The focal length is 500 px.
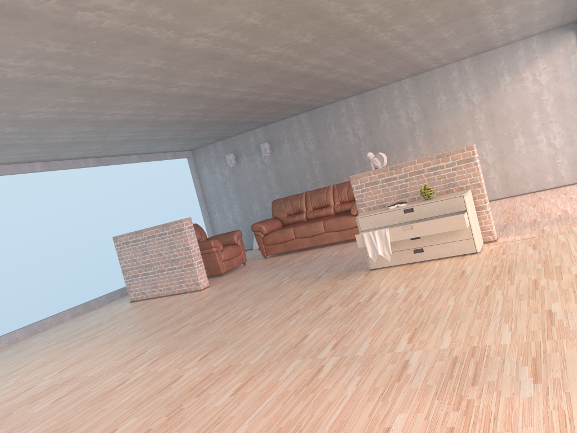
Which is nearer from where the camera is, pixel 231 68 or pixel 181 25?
pixel 181 25

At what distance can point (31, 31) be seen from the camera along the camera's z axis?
316 centimetres

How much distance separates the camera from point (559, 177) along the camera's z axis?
816 cm

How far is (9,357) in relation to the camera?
587 centimetres

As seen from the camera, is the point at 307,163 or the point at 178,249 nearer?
the point at 178,249

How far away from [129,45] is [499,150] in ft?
21.9

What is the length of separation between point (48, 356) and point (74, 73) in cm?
306

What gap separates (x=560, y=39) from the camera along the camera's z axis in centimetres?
785

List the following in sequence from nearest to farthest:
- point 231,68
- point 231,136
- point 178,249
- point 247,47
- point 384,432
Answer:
point 384,432 < point 247,47 < point 231,68 < point 178,249 < point 231,136

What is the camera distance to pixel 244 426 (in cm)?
251

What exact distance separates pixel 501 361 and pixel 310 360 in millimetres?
1181

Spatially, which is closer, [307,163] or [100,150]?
[100,150]

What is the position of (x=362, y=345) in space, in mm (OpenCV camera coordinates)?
(476, 833, 3234)

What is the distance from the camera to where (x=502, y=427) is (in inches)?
76.1

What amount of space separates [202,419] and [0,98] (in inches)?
131

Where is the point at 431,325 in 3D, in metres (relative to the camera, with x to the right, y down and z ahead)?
(0.94, 0.71, 3.26)

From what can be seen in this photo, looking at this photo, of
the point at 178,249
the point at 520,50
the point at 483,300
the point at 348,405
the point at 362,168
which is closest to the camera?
the point at 348,405

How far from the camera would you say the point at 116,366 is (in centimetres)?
428

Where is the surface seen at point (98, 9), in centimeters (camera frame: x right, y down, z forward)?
(-118, -129, 311)

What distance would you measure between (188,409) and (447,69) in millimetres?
7563

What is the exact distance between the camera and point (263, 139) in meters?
10.4

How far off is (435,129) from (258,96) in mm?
3514

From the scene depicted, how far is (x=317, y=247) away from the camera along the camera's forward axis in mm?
8516
